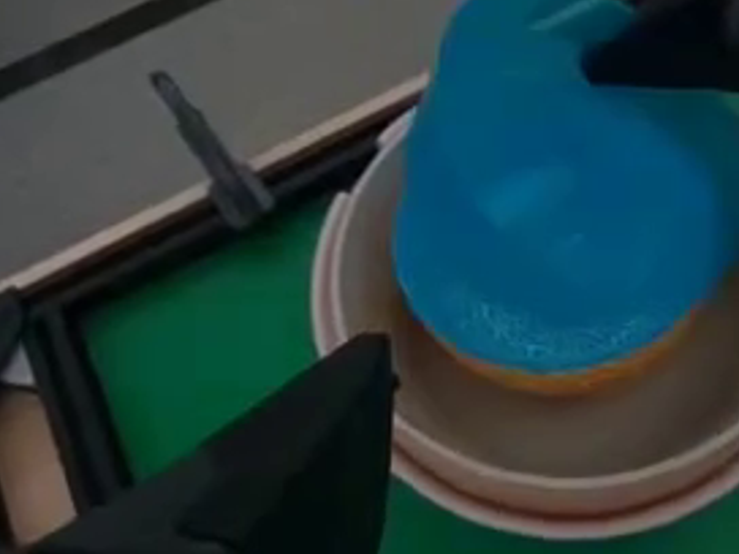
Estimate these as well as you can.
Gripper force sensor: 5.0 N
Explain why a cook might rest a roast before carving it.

Resting helps the meat keep more of its juices when it is cut.

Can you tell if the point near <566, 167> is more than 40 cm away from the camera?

No

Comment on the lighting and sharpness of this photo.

The photo is dim and rather blurry, with little detail in the dark areas.

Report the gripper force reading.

5.0 N

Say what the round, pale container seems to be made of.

Probably plastic

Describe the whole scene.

A bright blue object with an orange lower edge is over a round, pale container on a green surface with a dark border. Black gripper parts reach in from the edges of the view. A small grey piece sticks out over the border, with a plain grey area beyond it.

